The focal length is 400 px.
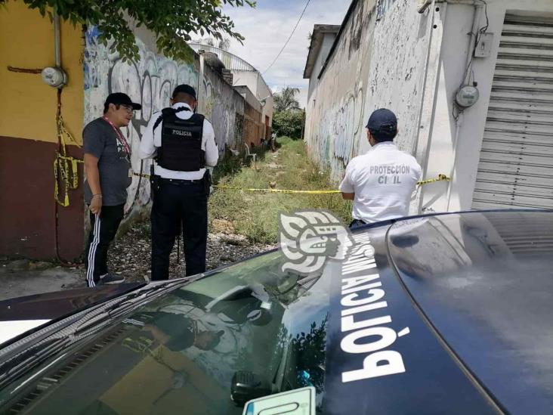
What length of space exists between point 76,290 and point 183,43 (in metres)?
2.26

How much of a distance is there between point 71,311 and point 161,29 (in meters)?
2.23

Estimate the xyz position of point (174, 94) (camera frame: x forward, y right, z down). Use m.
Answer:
(3.31, -0.85, -0.93)

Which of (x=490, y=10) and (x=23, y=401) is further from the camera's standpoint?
(x=490, y=10)

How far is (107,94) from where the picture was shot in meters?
4.32

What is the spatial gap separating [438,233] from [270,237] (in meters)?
4.02

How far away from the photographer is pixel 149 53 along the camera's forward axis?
17.6 ft

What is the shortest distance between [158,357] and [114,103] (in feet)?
8.54

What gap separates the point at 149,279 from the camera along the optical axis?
3.95m

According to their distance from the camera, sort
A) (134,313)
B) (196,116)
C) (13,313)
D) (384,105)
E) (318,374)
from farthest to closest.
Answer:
(384,105) > (196,116) > (13,313) > (134,313) > (318,374)

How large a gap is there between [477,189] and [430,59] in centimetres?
159

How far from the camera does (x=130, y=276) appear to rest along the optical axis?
13.3ft

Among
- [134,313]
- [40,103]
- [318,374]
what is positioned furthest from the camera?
[40,103]

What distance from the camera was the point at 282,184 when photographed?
987cm

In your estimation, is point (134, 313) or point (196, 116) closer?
point (134, 313)

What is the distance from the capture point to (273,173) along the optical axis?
12.2 meters

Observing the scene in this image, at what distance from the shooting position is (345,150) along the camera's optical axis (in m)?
8.97

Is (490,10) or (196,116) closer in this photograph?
(196,116)

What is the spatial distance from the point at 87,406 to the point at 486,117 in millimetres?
4749

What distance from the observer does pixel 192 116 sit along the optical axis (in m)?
3.25

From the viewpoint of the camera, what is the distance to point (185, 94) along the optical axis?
3.26m

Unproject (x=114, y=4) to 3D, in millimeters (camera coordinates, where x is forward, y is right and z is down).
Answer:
(2791, -1127, -1413)

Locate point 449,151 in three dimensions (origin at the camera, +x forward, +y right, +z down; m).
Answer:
(4.55, 1.96, -0.63)
